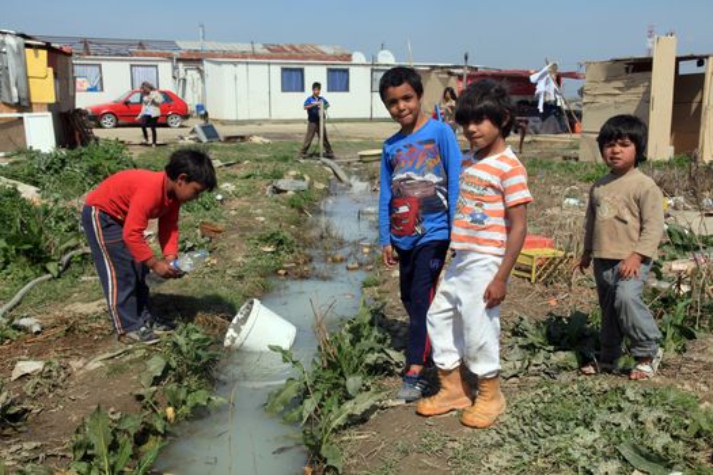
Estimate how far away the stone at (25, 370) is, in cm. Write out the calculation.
Opposite edges: (11, 372), (44, 362)
Physical size ≈ 20.6 cm
Apparent size = √((44 - 11)² + (372 - 362)²) = 34 px
Focal length ≈ 640 px
Distance = focal length · physical size / apparent size = 640 · 20.6 / 34 = 387.8 cm
